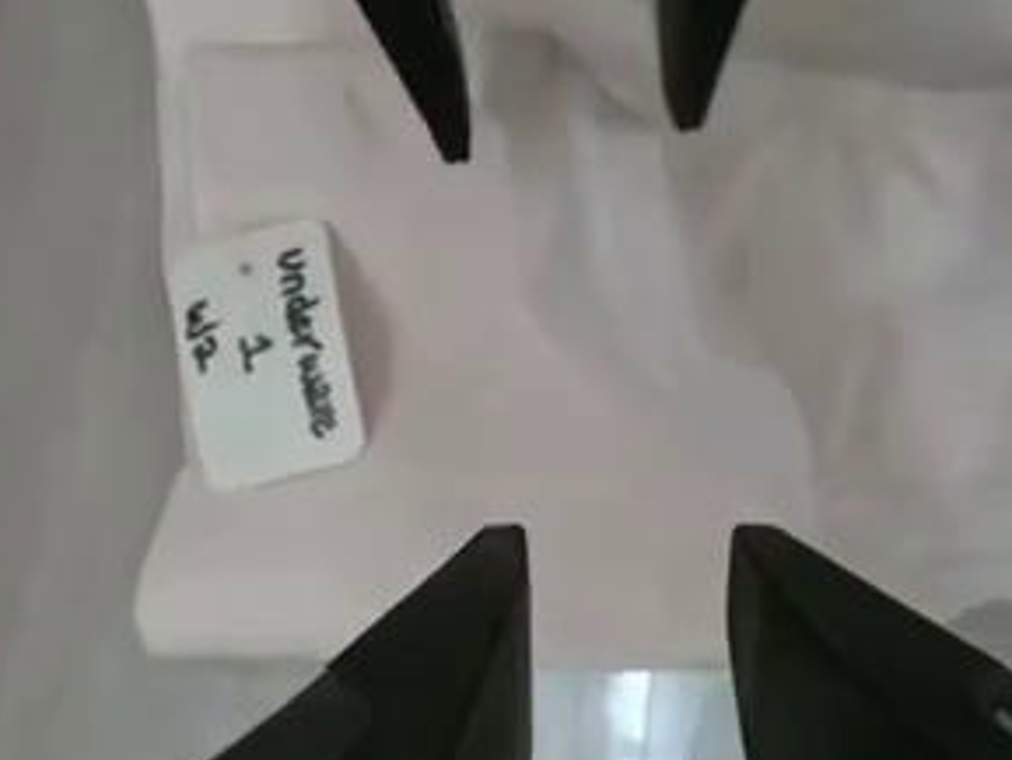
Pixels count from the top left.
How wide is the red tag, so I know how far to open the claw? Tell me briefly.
I can't tell, because I don't see any red tag.
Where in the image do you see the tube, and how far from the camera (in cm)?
I don't see the tube anywhere in the frame.
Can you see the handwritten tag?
yes
